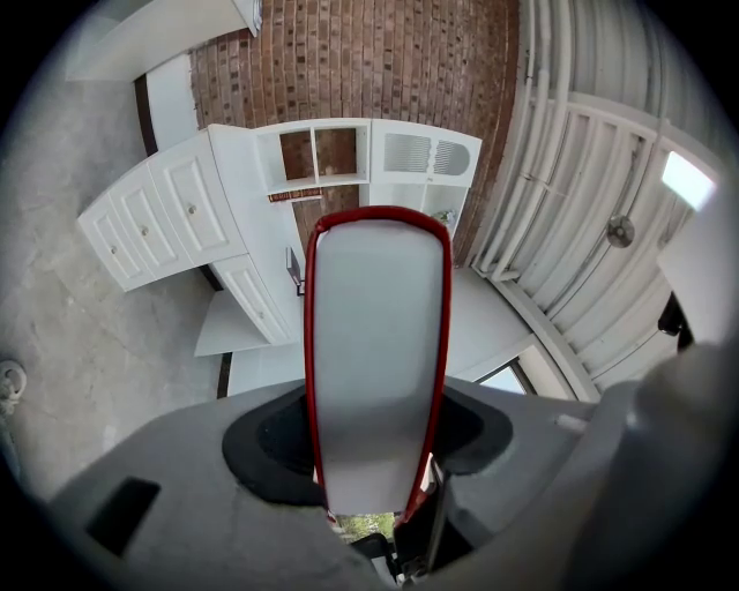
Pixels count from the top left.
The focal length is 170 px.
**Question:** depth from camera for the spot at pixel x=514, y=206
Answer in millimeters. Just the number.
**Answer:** 1114

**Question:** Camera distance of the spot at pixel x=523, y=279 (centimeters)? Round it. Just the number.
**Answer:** 152

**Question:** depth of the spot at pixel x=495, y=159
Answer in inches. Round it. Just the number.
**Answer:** 42

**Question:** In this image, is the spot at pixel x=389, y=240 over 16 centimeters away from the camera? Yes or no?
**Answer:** no

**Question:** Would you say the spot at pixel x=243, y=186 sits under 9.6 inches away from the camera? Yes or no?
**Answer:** no

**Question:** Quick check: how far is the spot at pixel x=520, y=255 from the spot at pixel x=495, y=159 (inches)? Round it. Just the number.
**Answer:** 39

